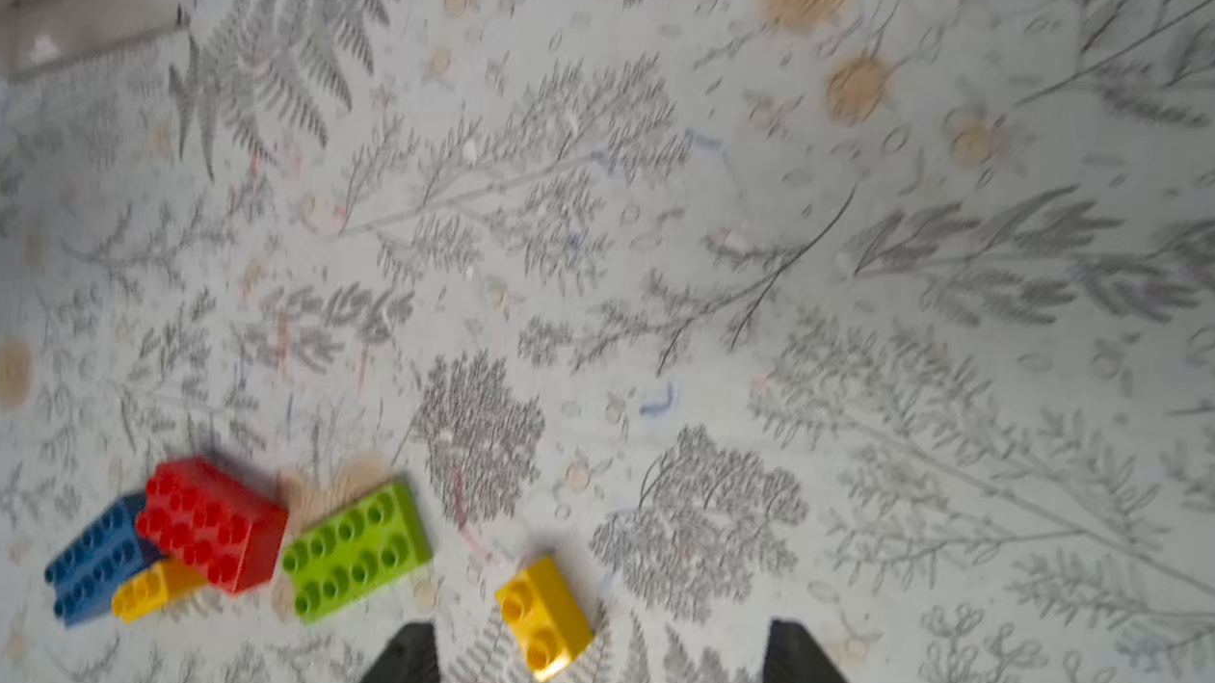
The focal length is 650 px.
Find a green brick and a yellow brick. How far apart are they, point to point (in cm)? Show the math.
Green brick: pixel (367, 543), depth ≈ 25.7 cm
Yellow brick: pixel (541, 608), depth ≈ 21.7 cm
Difference in the image plane ≈ 7.2 cm
Depth difference = 25.7 - 21.7 = 4.0 cm
Straight-line distance = sqrt(difference in the image plane^2 + depth difference^2) = sqrt(7.2^2 + 4.0^2) = 8.2 cm
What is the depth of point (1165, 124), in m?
0.179
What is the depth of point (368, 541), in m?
0.257
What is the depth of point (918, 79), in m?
0.203
